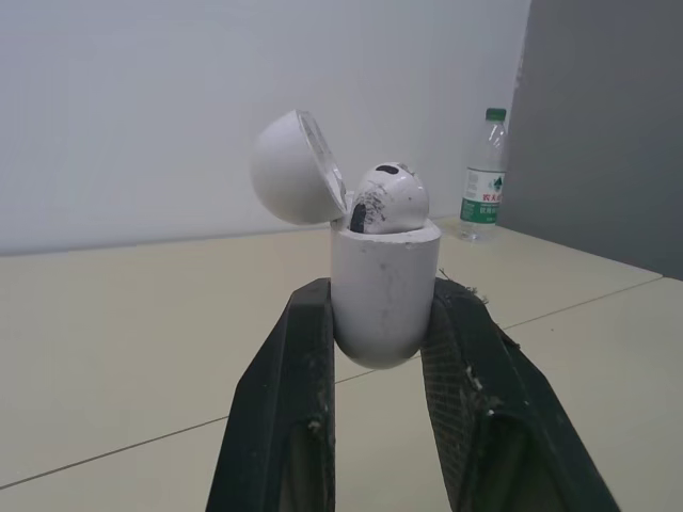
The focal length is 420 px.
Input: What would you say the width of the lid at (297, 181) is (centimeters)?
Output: 1.5 centimeters or so.
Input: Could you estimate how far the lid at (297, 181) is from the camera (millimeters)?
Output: Roughly 70 millimeters.
